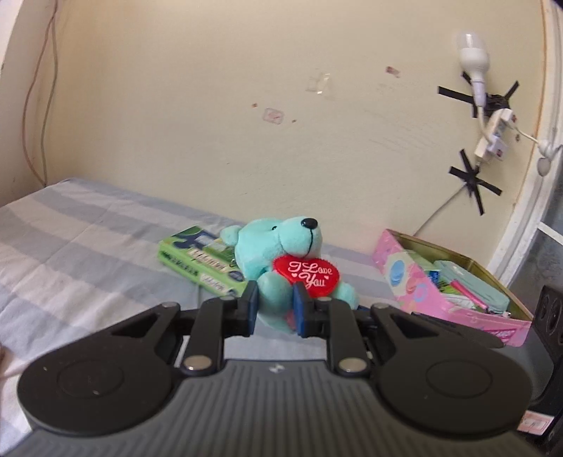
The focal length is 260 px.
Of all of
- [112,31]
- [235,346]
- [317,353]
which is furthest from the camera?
[112,31]

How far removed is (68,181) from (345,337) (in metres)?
0.590

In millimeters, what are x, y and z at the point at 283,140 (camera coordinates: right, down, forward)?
(16, -162, 475)

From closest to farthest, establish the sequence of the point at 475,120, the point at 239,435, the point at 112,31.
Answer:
1. the point at 239,435
2. the point at 112,31
3. the point at 475,120

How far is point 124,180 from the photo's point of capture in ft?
1.599

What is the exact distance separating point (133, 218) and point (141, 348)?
387 millimetres

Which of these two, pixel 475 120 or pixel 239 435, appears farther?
pixel 475 120

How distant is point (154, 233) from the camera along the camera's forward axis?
374mm

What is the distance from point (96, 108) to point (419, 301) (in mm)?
697

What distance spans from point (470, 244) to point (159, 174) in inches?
31.83

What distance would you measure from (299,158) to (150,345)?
1.525 feet

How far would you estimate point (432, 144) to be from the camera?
483 mm

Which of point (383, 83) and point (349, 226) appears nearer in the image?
point (383, 83)

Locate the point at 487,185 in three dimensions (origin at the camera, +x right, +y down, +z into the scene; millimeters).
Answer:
(571, -108, 524)

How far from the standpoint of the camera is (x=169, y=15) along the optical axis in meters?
0.358

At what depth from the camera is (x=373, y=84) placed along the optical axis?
43.3 centimetres

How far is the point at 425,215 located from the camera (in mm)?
550

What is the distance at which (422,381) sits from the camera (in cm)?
4.8

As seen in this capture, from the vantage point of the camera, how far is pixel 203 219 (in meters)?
0.478

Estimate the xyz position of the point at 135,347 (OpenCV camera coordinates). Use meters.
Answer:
(-0.040, 0.034, 0.061)

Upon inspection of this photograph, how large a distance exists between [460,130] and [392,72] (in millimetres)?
219

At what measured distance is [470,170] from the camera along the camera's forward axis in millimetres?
502

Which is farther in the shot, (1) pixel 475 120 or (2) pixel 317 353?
(1) pixel 475 120
